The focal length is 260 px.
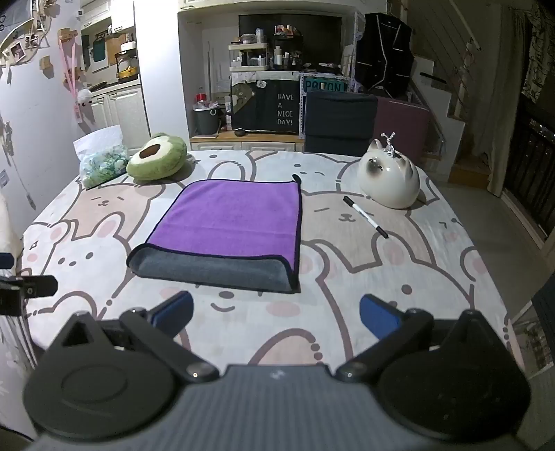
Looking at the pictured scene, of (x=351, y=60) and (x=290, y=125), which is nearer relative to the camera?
(x=351, y=60)

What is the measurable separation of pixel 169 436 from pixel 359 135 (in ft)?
4.74

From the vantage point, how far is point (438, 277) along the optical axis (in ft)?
1.31

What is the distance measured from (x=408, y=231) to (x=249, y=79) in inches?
78.62

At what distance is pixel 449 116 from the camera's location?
1.77 metres

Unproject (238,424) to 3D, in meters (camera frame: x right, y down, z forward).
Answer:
(-0.008, 0.036, 0.040)

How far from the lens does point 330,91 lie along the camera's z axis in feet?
3.78

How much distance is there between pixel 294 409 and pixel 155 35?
2.50 metres

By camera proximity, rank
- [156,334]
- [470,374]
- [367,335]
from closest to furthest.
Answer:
[470,374]
[156,334]
[367,335]

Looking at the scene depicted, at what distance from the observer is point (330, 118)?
121.6 centimetres

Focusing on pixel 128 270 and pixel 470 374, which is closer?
pixel 470 374

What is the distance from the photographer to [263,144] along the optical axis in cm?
218.8

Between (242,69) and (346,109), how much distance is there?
3.931 ft

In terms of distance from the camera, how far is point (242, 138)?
219.0 cm

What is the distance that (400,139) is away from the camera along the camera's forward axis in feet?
5.96

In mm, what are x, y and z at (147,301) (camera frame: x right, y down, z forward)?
(-205, 104, 364)

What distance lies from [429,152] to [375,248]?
218.0 centimetres

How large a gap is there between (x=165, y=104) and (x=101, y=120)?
2.816ft

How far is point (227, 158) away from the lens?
0.73 metres

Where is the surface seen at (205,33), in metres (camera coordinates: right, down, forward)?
(-0.692, -1.957, 1.854)

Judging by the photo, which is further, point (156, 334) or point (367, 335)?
point (367, 335)

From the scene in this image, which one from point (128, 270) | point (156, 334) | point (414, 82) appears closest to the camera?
point (156, 334)

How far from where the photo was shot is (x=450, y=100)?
166.4 cm
